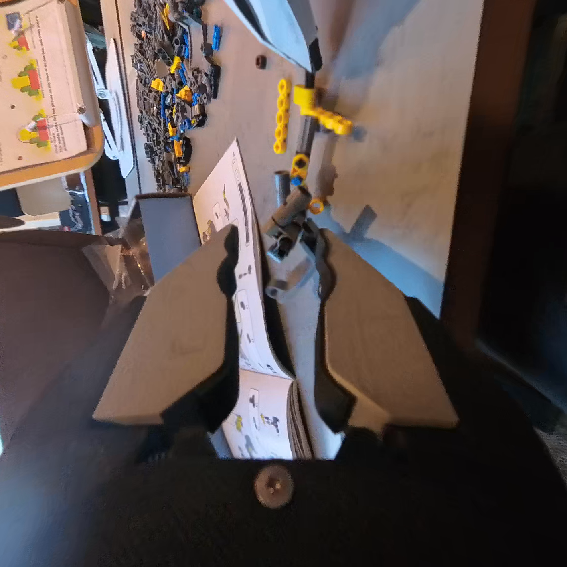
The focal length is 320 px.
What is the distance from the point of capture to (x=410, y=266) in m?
0.135

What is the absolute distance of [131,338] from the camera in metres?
0.080

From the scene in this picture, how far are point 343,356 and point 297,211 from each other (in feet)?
0.255

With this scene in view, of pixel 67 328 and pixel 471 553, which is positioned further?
pixel 67 328

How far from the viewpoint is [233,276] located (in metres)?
0.106

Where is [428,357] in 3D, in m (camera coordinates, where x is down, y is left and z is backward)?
(0.017, -0.033, -0.077)

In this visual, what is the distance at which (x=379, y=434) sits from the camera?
6.7 centimetres

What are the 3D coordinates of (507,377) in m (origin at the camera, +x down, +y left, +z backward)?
(0.200, -0.487, -0.731)

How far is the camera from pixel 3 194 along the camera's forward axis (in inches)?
57.22

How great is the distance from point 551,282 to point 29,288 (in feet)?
1.497

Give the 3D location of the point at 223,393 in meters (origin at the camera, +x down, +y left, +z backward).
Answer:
(0.024, 0.014, -0.074)

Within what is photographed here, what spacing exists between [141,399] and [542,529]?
7.1 centimetres

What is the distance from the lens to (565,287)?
0.607 ft

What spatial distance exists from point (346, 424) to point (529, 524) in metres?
0.033

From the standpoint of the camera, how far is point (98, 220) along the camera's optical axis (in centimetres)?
167.4

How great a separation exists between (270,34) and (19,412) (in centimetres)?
34.8

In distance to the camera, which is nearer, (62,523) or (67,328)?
(62,523)

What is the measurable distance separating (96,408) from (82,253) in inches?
16.66

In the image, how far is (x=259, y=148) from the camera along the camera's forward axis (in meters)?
0.214

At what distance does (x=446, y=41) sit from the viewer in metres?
0.103
